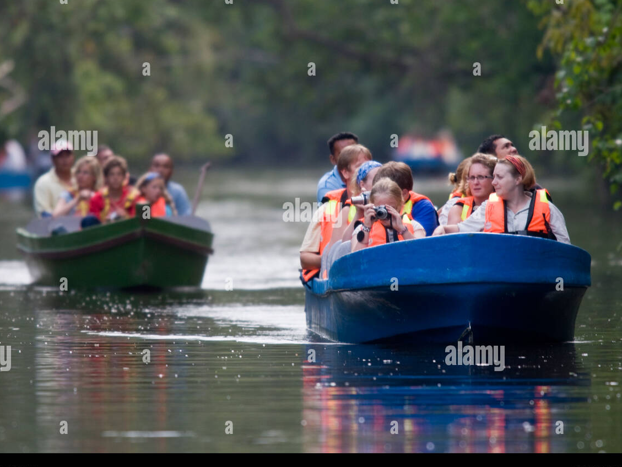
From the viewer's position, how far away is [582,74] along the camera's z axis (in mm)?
15151

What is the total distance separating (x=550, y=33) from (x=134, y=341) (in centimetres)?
638

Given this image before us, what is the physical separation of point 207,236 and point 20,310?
10.0ft

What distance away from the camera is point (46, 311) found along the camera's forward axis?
14890 millimetres

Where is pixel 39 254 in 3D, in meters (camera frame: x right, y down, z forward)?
(-3.17, 0.24, 17.91)

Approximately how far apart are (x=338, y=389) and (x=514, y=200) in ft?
8.10

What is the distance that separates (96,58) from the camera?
53528 mm

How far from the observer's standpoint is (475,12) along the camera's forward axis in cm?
3823

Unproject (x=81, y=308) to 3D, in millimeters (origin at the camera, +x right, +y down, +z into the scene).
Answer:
(-2271, 743, 15218)

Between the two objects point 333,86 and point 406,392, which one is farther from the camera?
point 333,86

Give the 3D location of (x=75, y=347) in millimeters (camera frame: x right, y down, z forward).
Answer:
(-1826, 879, 11889)

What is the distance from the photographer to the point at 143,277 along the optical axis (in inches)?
686

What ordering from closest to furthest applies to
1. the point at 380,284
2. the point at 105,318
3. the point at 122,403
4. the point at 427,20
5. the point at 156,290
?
the point at 122,403 < the point at 380,284 < the point at 105,318 < the point at 156,290 < the point at 427,20

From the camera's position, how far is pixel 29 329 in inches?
523

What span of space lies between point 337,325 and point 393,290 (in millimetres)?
1050

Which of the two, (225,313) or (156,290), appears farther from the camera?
(156,290)

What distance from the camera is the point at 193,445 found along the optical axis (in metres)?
7.76

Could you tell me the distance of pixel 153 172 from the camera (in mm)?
17613

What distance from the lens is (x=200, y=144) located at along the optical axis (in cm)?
7615

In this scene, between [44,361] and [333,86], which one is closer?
[44,361]

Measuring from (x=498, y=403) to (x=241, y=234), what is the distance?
1923 cm

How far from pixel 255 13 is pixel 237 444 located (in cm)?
3735
